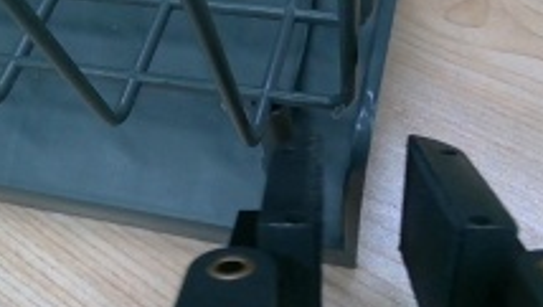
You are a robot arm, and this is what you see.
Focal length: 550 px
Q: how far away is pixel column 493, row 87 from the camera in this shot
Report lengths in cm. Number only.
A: 15.4
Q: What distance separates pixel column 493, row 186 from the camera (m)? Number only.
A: 0.141
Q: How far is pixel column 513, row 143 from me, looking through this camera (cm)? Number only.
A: 14.5
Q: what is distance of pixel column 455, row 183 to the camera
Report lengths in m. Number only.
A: 0.084
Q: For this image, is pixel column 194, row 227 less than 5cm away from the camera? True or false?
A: false
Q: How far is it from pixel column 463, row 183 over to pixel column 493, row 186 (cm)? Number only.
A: 6.4
